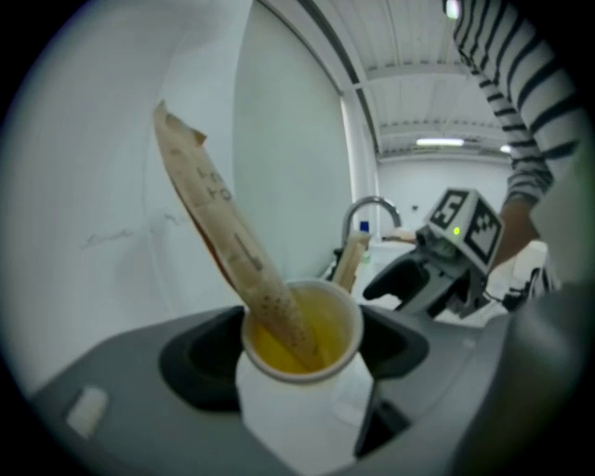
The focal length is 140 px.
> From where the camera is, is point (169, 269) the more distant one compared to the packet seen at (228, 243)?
Yes.
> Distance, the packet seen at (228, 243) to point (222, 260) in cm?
Looks like 1.0 cm.
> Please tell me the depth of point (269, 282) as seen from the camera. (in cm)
Somewhere near 7.8 cm.
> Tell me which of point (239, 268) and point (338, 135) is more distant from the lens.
Point (338, 135) is farther.
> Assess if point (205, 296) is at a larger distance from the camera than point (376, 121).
No.
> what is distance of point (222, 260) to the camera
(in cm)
Its depth is about 6.9 cm.
